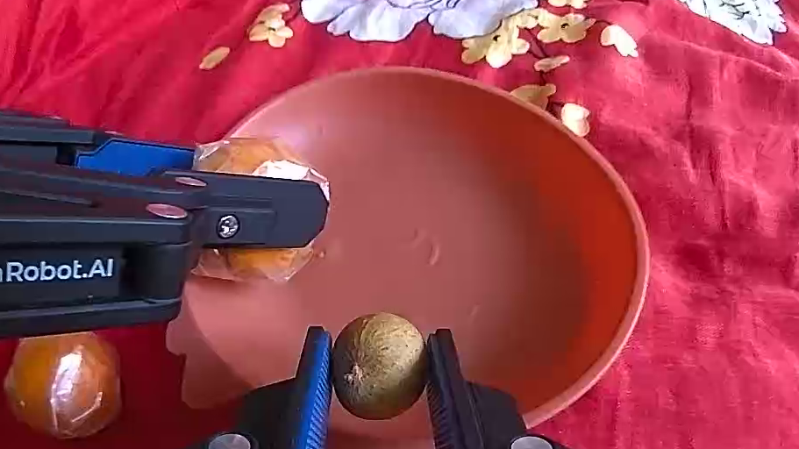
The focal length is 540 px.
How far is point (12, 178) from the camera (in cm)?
7.2
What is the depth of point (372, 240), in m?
0.185
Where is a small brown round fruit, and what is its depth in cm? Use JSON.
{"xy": [376, 358], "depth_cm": 10.8}
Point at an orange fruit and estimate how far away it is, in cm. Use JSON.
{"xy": [60, 381], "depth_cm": 13.7}
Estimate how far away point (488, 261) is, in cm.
17.0
